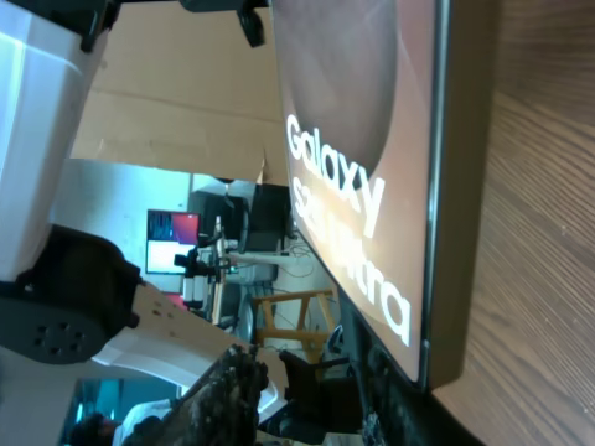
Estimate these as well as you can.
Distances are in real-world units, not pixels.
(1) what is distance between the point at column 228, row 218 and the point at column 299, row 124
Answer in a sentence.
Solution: The direct distance between the point at column 228, row 218 and the point at column 299, row 124 works out to 380.3cm.
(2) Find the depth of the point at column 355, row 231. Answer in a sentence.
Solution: In camera coordinates, the point at column 355, row 231 has a depth of 8.0cm.
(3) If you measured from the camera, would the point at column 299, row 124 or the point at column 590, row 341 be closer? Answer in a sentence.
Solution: Looking at the point at column 299, row 124 and the point at column 590, row 341, what sits nearer the lens is the point at column 299, row 124.
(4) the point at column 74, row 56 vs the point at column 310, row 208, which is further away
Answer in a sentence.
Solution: Of the point at column 74, row 56 and the point at column 310, row 208, the one farther from the camera is the point at column 74, row 56.
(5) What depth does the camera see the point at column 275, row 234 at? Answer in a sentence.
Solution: In camera coordinates, the point at column 275, row 234 has a depth of 379.4cm.
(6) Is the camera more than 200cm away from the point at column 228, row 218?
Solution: Yep.
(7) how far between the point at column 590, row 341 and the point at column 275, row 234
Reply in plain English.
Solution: Straight-line distance, the point at column 590, row 341 to the point at column 275, row 234: 355.5cm.
